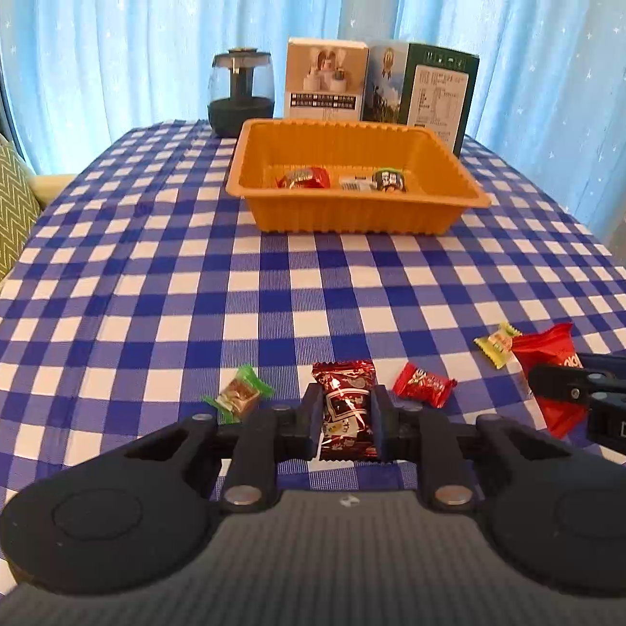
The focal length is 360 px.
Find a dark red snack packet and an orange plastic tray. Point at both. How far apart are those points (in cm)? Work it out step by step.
Dark red snack packet: at (415, 383), depth: about 23.9 cm
Orange plastic tray: at (271, 149), depth: about 46.4 cm
Gap across the image: about 31.3 cm
Depth gap = 46.4 - 23.9 = 22.5 cm
Straight-line distance = sqrt(gap across the image^2 + depth gap^2) = sqrt(31.3^2 + 22.5^2) = 38.5 cm
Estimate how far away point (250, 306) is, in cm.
29.5
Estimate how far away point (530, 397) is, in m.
0.255
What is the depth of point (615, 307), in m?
0.352
